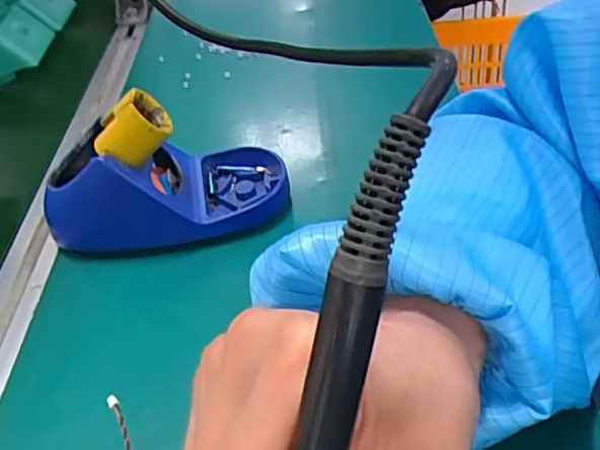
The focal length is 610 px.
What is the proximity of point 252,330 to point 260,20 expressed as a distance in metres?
0.660

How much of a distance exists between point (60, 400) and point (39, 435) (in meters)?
0.021

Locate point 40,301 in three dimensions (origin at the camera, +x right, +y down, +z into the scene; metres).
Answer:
(-0.162, 0.048, 0.382)

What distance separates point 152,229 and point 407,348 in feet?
0.823

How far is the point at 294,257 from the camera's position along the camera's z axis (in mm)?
224

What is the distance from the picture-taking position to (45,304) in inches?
14.95

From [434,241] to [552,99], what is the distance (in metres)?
0.130

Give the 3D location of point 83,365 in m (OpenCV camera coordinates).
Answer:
(-0.119, 0.077, 0.338)

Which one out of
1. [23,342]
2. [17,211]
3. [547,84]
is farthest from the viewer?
[17,211]

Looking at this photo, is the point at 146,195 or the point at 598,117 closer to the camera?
the point at 598,117

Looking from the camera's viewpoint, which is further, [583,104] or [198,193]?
[198,193]

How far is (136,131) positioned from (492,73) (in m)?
1.305

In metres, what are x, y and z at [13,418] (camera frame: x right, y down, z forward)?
(-0.149, 0.101, 0.320)

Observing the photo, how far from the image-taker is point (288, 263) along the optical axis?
0.225 m

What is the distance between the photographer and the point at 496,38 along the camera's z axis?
1.377m

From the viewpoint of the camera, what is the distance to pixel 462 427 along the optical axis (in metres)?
0.169

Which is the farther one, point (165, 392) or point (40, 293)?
point (40, 293)

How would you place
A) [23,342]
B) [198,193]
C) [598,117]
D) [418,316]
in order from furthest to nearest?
[198,193] > [23,342] > [598,117] > [418,316]

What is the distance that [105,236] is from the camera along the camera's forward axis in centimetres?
39.3

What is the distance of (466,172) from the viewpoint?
10.63 inches

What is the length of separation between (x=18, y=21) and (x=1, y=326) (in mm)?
369

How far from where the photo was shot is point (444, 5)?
1284mm

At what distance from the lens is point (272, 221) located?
15.96 inches
